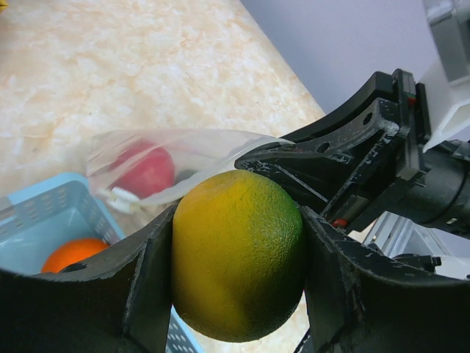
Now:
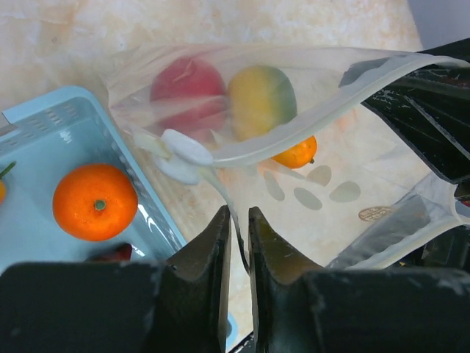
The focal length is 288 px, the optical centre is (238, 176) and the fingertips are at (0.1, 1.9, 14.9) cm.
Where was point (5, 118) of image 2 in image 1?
[8, 200]
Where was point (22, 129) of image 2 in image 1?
[17, 214]
